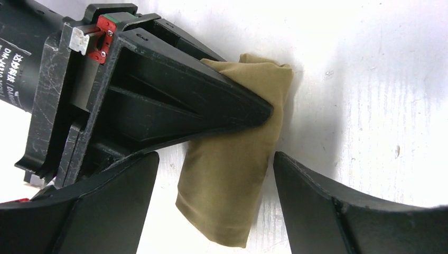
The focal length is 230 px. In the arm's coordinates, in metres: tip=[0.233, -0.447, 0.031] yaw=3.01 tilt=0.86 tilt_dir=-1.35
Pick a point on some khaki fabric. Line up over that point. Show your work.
Khaki fabric: at (224, 166)
Going straight down, the gripper lands at: (214, 155)
Offset right in the picture ≈ 0.012 m
Offset up in the picture ≈ -0.004 m
Picture right, in the arm's axes = (cos(yaw), sin(yaw)) = (cos(3.01), sin(3.01)) = (-0.991, 0.131)
Picture up, in the arm's axes = (-sin(yaw), cos(yaw)) = (-0.131, -0.991)
Move = offset right × picture right + offset up × picture up = 0.012 × (-0.991, 0.131) + (-0.004) × (-0.131, -0.991) = (-0.011, 0.006) m
New position = tip + move = (0.233, -0.447) + (-0.011, 0.006) = (0.222, -0.441) m
Length of the move = √((-0.011)² + 0.006²) = 0.013 m
Lined up already (within 0.02 m)? 0.013 < 0.02, so yes
